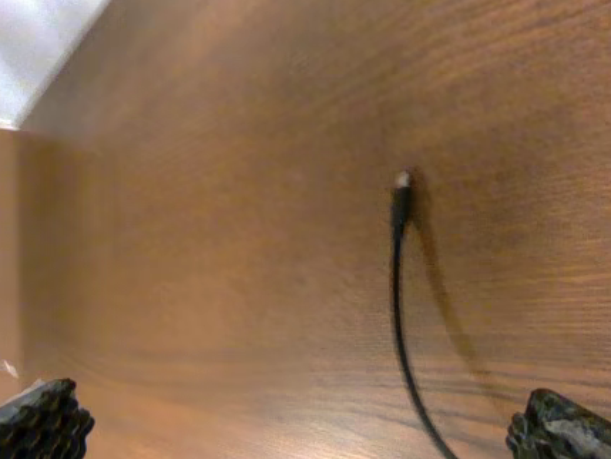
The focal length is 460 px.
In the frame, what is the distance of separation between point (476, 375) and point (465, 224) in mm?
66

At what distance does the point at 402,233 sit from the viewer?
0.752 feet

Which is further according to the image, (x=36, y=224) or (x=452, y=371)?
(x=36, y=224)

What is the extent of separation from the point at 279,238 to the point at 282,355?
7.4 cm

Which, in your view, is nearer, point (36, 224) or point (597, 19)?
point (597, 19)

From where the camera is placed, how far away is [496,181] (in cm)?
19.7

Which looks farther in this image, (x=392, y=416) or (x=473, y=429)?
(x=392, y=416)

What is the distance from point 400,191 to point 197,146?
0.206m

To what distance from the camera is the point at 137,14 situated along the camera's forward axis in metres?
0.466

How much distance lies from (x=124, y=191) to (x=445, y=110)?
363mm

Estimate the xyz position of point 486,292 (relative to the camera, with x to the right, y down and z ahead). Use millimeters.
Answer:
(78, 27, 198)

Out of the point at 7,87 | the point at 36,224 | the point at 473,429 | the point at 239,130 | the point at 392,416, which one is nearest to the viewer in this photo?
the point at 473,429

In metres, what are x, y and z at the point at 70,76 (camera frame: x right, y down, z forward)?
(-0.312, -0.204, 0.614)

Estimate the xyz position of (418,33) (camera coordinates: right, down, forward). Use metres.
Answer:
(0.055, -0.096, 0.228)

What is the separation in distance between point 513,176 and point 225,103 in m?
0.225

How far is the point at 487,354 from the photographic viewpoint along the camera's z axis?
0.645 feet

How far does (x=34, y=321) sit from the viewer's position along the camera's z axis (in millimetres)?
707

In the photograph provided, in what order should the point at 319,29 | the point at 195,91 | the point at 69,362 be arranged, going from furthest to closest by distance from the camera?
1. the point at 69,362
2. the point at 195,91
3. the point at 319,29

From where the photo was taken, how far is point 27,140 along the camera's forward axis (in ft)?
2.492

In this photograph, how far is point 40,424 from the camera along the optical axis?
0.079 m

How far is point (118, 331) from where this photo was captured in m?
0.474

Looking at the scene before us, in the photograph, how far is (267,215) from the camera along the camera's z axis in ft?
1.008

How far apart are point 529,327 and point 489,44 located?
0.121 metres
